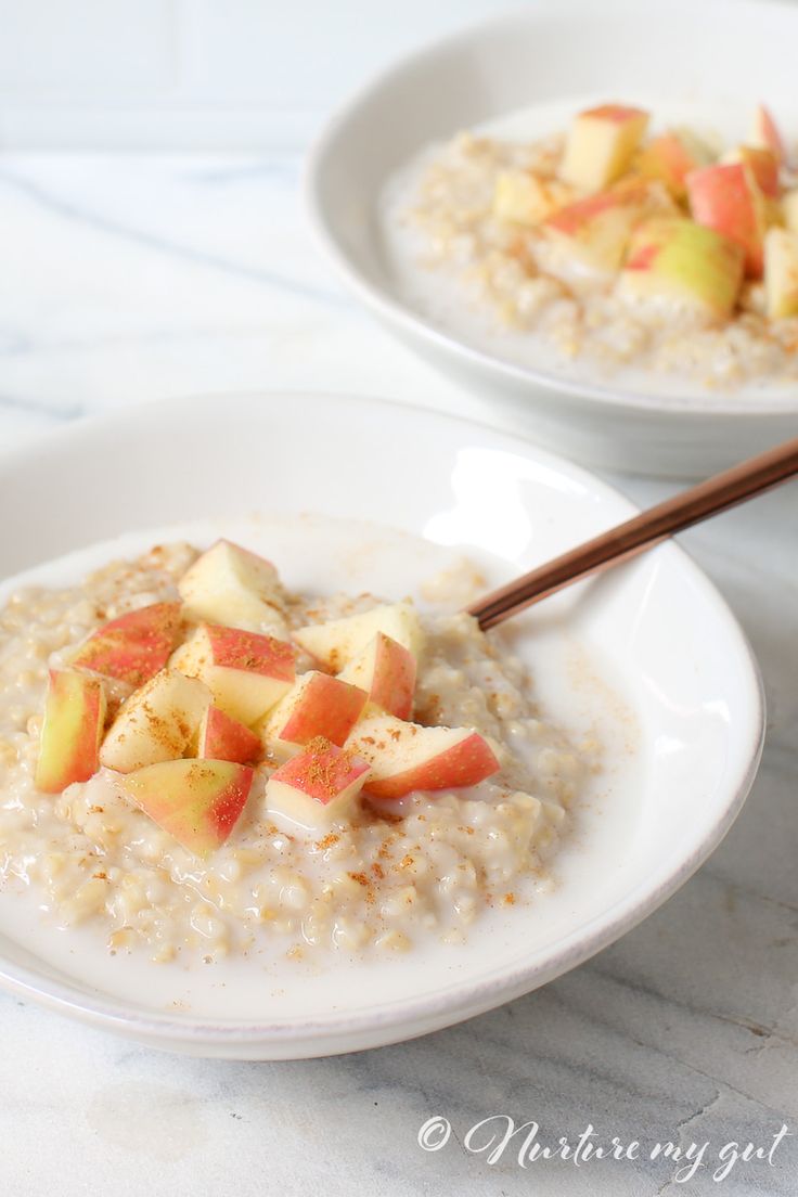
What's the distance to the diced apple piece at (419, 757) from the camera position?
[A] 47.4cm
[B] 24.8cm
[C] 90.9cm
A
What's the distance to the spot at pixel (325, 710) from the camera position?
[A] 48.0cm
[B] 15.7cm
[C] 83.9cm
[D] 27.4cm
A
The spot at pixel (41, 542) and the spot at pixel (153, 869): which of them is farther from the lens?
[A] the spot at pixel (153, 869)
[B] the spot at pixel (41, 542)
B
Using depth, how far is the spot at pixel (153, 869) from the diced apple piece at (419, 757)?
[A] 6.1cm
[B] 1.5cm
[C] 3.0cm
A
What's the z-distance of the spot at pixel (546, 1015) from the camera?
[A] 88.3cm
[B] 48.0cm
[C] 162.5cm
B
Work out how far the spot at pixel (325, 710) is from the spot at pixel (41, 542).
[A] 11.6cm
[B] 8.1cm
A
